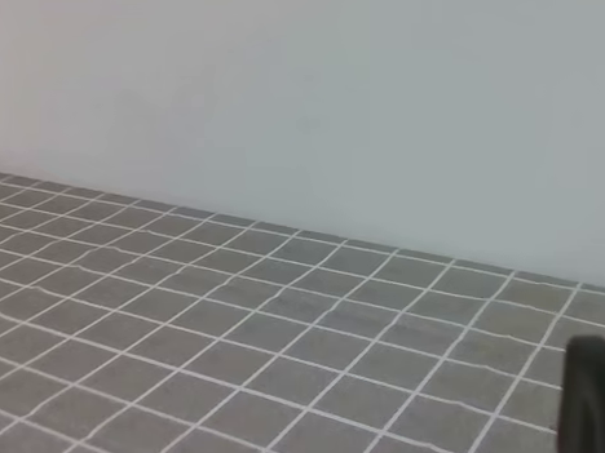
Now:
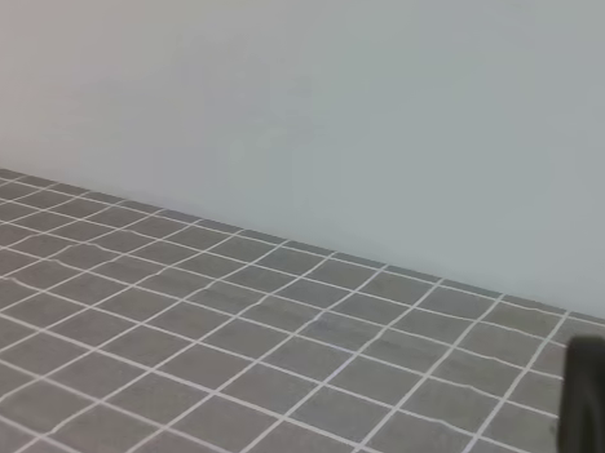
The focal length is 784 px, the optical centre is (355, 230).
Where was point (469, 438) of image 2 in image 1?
[487, 417]
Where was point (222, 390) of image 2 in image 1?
[247, 385]
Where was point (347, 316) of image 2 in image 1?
[363, 304]
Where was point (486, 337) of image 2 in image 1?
[500, 315]
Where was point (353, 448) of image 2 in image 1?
[376, 434]
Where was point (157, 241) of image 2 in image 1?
[173, 240]
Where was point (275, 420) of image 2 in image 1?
[300, 411]
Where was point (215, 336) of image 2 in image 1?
[236, 332]
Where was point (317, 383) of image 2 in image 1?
[338, 373]
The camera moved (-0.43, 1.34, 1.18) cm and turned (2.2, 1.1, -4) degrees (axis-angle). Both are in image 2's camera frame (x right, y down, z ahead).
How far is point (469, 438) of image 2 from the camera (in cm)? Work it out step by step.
Same point in image 1: (487, 417)
Lens distortion: small
Corrected for the turn = (487, 417) rotated by (-2.2, -1.1, 4) degrees = (458, 457)
Disparity in y = 457 - 438 = 19 px
Pixels from centre = 457 - 230 = 227 px
Depth = (focal length · move down - pixels from centre · move ahead) / disparity = (784 · 1.34 - 227 · 1.18) / 19 = (1050.56 - 267.86) / 19 = 782.7 / 19 = 41.2 cm
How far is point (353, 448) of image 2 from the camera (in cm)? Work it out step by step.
Same point in image 1: (376, 434)
Lens distortion: small
Corrected for the turn = (376, 434) rotated by (-2.2, -1.1, 4) degrees = (346, 467)
Disparity in y = 467 - 448 = 19 px
Pixels from centre = 467 - 230 = 237 px
Depth = (focal length · move down - pixels from centre · move ahead) / disparity = (784 · 1.34 - 237 · 1.18) / 19 = (1050.56 - 279.66) / 19 = 770.9 / 19 = 40.6 cm
